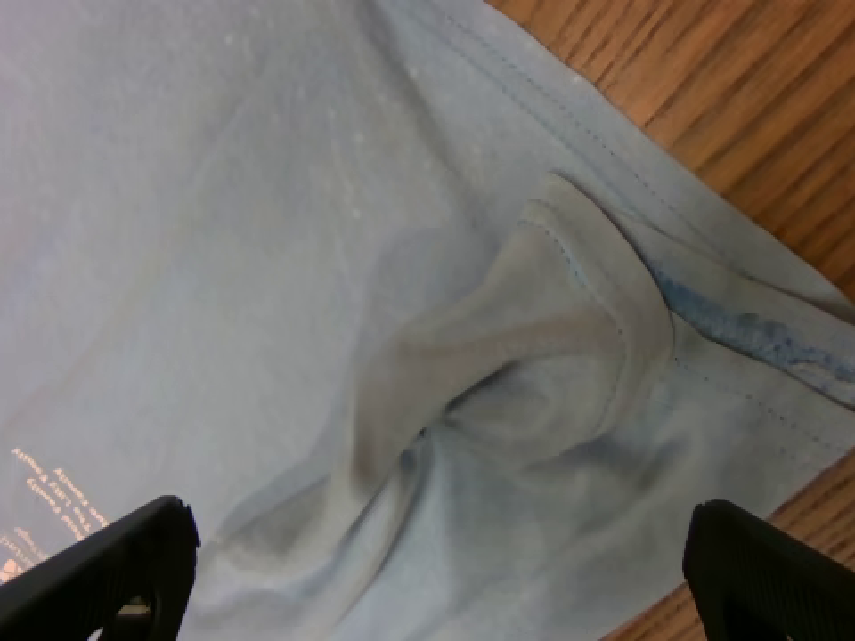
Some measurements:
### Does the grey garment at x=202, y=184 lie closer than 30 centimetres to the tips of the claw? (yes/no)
yes

